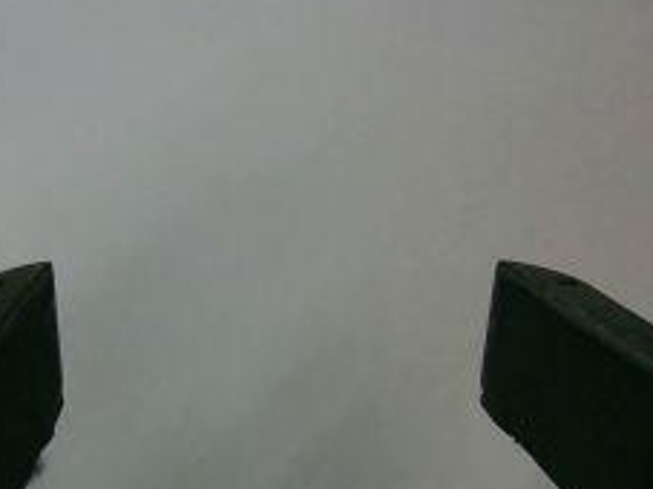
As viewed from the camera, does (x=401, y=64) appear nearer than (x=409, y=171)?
No

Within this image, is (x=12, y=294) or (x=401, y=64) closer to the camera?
(x=12, y=294)

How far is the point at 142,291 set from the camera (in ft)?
0.658

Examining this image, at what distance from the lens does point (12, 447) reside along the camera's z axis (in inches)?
2.91

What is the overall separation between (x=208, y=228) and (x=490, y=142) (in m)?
0.113

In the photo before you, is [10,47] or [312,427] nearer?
[312,427]

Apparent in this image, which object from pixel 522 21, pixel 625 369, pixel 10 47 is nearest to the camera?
pixel 625 369

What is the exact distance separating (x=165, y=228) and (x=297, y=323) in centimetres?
5.9

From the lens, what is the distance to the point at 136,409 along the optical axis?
7.03 inches

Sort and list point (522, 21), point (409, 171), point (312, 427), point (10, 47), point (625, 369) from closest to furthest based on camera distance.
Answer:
point (625, 369)
point (312, 427)
point (409, 171)
point (10, 47)
point (522, 21)

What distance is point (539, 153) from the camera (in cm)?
24.8

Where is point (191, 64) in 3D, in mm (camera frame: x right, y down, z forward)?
(-59, -78, 267)

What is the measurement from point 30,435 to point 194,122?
7.26 inches

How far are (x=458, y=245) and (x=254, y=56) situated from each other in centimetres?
12.3

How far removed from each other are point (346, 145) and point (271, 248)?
0.185ft

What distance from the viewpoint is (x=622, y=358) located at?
7.8cm

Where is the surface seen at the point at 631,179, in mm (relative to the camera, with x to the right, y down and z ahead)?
(107, -23, 244)

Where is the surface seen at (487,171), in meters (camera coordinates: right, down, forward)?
(0.057, -0.027, 0.242)

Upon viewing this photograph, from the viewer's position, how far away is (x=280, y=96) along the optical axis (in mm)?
259

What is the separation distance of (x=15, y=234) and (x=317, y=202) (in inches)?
4.32

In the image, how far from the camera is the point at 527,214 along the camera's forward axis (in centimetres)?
23.1

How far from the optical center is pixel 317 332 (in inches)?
7.76

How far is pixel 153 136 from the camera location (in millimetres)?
241
